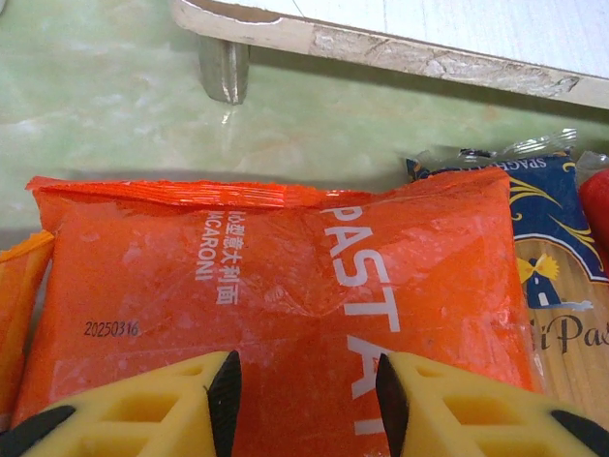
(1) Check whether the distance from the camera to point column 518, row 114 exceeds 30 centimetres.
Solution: nope
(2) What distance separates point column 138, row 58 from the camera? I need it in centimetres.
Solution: roughly 19.7 centimetres
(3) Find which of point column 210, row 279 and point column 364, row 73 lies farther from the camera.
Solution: point column 364, row 73
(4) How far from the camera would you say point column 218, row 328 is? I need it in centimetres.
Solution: roughly 10.5 centimetres
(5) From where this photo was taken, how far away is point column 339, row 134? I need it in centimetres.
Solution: roughly 20.3 centimetres
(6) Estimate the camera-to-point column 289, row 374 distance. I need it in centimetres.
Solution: roughly 9.9 centimetres
